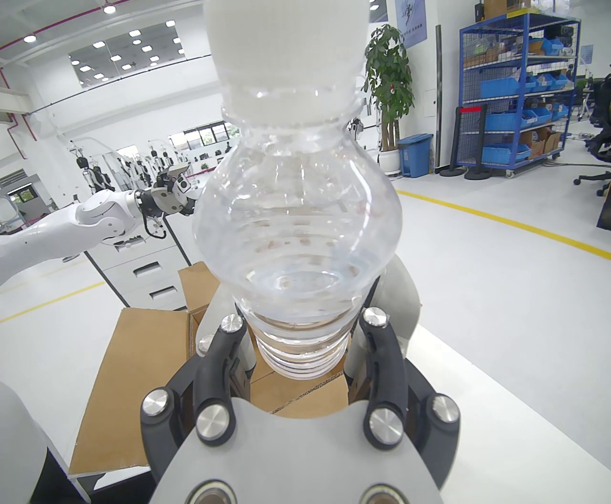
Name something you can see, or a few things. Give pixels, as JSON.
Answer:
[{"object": "box", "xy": [142, 342]}, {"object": "bottle", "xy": [295, 228]}, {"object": "grey drawer cabinet", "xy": [139, 277]}]

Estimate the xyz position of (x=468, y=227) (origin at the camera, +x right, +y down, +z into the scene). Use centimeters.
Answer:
(141.3, -25.5, 192.6)

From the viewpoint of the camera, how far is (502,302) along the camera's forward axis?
4.156 ft

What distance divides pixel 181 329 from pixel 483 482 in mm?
537

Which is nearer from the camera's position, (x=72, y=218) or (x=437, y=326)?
(x=72, y=218)

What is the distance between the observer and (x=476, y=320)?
1.22m

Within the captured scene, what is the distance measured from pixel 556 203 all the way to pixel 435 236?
3.998 ft

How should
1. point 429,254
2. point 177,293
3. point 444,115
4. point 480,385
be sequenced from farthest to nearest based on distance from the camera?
point 444,115 → point 429,254 → point 177,293 → point 480,385

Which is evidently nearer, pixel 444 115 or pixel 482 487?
pixel 482 487

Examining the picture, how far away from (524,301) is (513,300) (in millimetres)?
55

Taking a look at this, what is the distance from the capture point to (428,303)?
4.463 feet

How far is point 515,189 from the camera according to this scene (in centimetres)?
229.6

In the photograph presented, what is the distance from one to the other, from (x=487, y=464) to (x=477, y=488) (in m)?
0.04

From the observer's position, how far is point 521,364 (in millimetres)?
983

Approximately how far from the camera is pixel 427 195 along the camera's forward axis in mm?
2585

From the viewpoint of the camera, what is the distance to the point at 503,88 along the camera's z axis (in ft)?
7.30

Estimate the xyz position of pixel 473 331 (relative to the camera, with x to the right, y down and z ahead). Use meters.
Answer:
(0.872, 0.374, 1.166)

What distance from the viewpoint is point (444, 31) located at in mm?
2323
